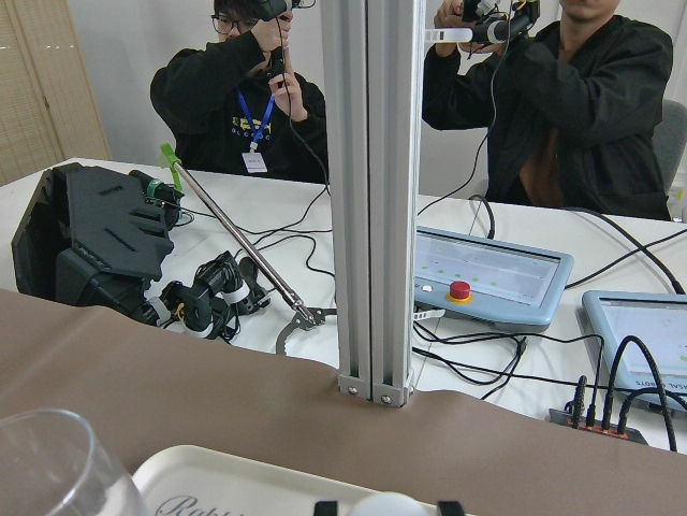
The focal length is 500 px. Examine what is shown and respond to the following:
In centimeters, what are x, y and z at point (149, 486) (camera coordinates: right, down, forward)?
(-15.6, 18.4, 39.6)

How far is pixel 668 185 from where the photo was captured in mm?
1353

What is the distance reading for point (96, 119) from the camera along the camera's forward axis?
237.7cm

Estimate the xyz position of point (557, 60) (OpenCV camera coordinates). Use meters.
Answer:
(0.486, -0.447, 1.133)

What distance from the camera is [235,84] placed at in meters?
1.204

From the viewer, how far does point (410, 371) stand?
460mm

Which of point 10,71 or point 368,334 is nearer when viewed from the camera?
point 368,334

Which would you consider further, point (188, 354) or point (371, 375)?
point (188, 354)

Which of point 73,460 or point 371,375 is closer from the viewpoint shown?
point 73,460

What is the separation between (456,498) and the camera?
0.378m

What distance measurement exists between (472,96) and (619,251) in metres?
0.691

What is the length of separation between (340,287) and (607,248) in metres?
0.679

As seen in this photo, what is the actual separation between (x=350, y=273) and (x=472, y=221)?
2.160 feet

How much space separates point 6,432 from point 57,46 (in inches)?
93.73

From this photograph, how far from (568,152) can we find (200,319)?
98.3cm

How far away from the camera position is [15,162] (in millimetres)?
1940

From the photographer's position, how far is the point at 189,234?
1.023 metres

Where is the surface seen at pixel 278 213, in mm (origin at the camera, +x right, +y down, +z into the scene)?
(-146, -95, 1092)

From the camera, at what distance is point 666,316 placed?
685 mm

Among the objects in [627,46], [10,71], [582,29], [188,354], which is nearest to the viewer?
[188,354]

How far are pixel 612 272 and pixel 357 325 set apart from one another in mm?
590

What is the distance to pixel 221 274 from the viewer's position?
0.667 metres

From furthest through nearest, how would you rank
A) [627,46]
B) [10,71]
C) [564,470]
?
[10,71] → [627,46] → [564,470]
